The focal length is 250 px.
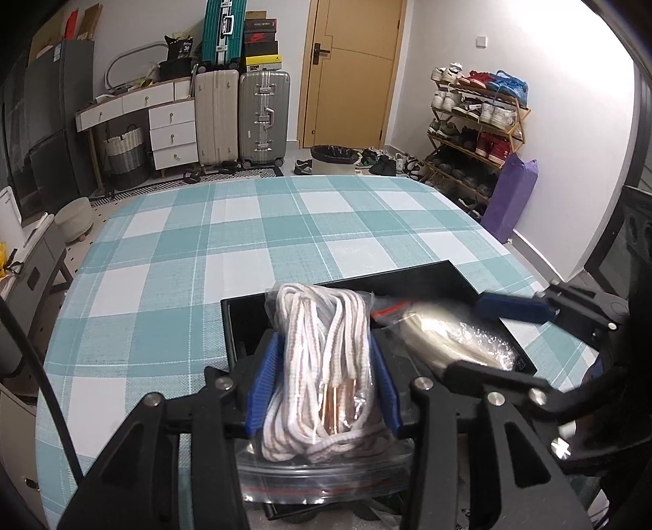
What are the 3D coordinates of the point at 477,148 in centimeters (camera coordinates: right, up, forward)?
(90.7, 72.8, 115.8)

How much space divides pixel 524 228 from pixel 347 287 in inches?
63.11

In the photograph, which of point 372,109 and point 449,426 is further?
point 372,109

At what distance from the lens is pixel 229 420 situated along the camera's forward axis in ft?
0.20

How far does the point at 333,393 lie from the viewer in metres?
0.10

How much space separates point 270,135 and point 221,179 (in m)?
0.46

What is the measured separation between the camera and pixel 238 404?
0.07 m

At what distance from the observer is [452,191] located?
154.4cm

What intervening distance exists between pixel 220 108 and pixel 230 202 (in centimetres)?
144.3

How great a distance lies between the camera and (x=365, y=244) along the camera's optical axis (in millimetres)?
320

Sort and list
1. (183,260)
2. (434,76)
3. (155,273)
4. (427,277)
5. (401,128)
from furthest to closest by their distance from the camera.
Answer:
(401,128) → (434,76) → (183,260) → (155,273) → (427,277)

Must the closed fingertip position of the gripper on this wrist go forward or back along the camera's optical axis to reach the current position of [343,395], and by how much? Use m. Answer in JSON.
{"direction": "back", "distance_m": 0.035}

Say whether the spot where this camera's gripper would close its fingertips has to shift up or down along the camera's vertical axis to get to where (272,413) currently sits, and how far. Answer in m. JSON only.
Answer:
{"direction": "down", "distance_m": 0.021}

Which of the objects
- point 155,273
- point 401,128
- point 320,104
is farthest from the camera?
point 401,128

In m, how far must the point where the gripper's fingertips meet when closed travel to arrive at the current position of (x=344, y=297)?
0.02

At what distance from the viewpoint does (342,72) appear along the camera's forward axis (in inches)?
68.35

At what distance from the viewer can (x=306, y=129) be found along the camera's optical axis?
80.97 inches

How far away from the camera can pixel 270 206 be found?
371 millimetres

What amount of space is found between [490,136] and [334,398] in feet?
5.20

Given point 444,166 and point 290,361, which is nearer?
point 290,361

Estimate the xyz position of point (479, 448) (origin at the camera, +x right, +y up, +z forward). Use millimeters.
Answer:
(47, -55, 51)

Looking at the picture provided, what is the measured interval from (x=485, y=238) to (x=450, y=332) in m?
0.36

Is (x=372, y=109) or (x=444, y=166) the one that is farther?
(x=372, y=109)

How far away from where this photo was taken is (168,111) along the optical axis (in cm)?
116.8

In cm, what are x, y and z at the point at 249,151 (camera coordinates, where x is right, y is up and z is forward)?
(-53.5, 85.2, 158.0)

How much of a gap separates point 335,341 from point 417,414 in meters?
0.05

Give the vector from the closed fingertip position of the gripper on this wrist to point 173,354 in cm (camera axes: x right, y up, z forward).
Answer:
(-12.7, -3.6, 4.4)
